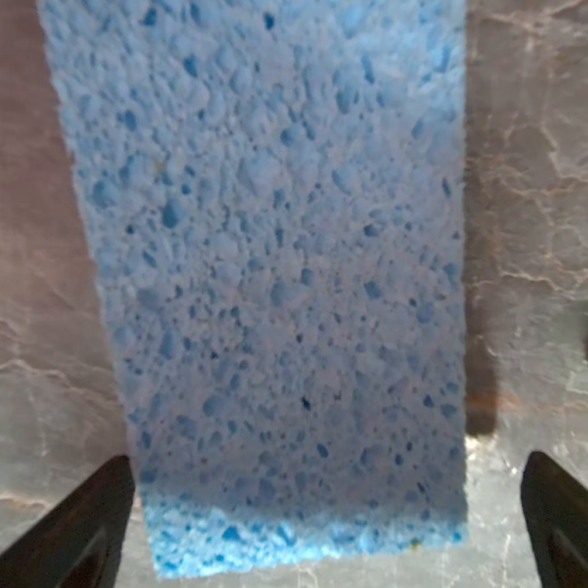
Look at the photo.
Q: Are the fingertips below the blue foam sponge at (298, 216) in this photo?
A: Yes
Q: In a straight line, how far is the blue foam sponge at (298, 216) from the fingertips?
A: Approx. 60 mm
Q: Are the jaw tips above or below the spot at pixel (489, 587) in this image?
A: Above
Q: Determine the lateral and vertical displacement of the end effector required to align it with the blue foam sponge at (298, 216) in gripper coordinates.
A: 6 mm to the left, 59 mm up
